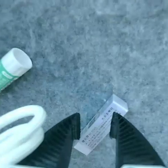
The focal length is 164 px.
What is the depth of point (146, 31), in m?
0.126
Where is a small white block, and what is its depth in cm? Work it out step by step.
Position in the image: (100, 126)
Edges: (78, 150), (122, 100)
Size in pixels = √((122 - 78)² + (150 - 100)²) = 67 px
True size ≈ 6.1 cm
Distance = focal length · true size / size in pixels = 164 · 6.1 / 67 = 14.9 cm
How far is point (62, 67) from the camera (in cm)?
14.3
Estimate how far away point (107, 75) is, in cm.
14.1
